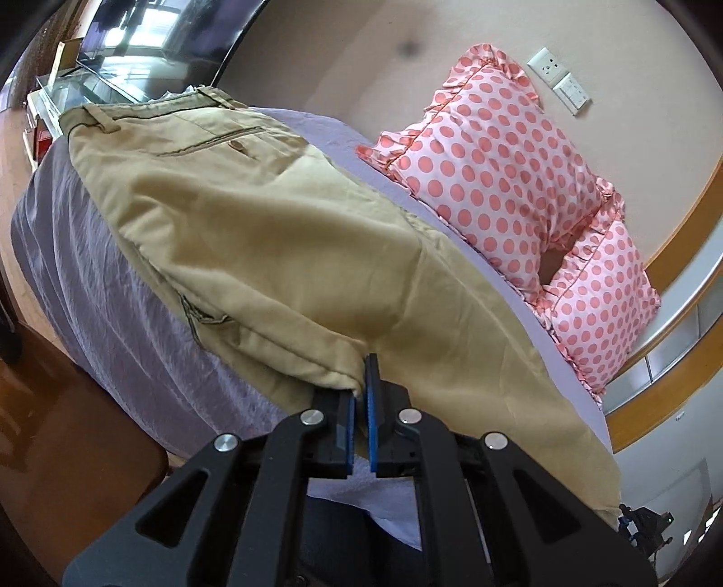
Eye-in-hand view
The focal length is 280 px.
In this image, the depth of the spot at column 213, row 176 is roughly 12.6cm.
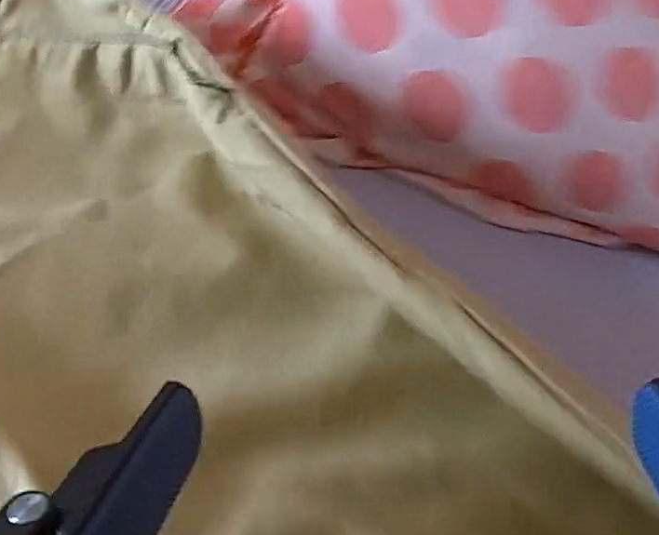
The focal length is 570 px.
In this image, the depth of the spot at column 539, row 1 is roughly 17.4cm.
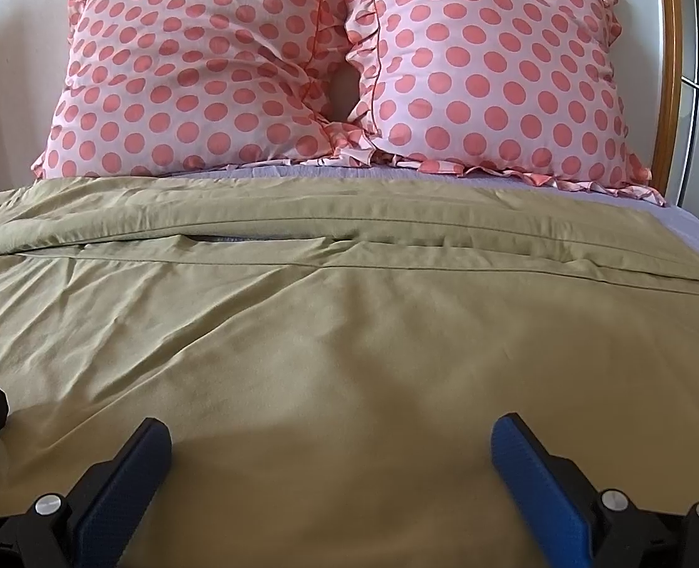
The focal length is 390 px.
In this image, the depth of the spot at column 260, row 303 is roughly 18.2cm.
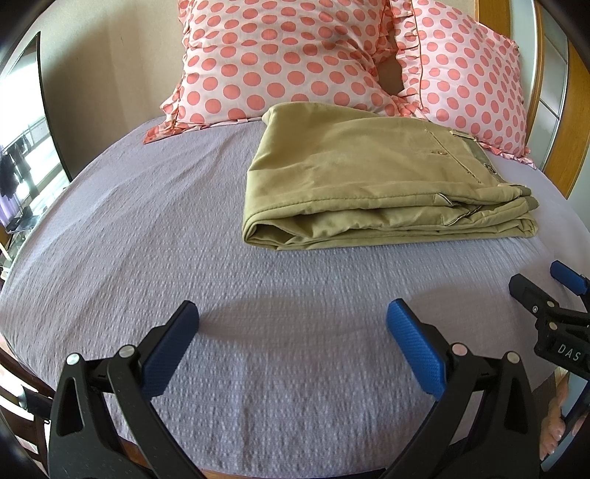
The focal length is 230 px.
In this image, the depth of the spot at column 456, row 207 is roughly 13.4cm.
